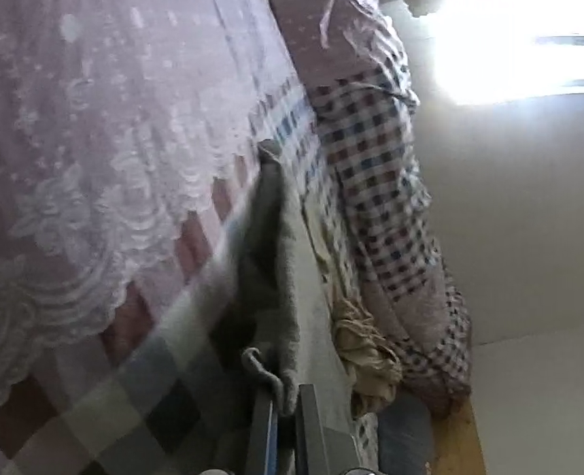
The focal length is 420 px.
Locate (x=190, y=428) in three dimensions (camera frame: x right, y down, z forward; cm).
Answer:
(-4.2, 7.7, 15.5)

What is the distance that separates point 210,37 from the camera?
23.0 cm

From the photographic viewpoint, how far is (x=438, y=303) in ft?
4.12

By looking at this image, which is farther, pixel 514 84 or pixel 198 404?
pixel 514 84

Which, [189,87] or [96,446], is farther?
[189,87]

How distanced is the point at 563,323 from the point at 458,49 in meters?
1.43

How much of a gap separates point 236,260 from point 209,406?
0.08 m

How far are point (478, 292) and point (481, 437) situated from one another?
25.31 inches

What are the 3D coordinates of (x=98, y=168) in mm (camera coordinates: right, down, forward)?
(-60, -23, 119)

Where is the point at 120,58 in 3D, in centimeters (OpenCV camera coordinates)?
(-5.9, -6.5, 12.9)

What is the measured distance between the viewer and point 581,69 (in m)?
1.32

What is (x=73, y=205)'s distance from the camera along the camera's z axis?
110 millimetres

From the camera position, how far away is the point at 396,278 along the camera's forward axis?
3.739ft

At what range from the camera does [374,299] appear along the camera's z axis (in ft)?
3.85

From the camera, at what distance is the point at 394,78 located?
2.945ft

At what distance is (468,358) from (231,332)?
1.44 meters

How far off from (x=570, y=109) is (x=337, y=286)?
134.6 centimetres

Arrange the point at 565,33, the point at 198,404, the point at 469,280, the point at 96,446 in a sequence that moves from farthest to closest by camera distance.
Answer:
the point at 469,280 → the point at 565,33 → the point at 198,404 → the point at 96,446

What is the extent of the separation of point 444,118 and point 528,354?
46.59 inches

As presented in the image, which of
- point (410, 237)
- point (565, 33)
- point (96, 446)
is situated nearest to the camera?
point (96, 446)

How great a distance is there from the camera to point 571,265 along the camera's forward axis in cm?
163.2

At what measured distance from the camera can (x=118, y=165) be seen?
0.420ft

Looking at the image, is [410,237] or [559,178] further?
[559,178]
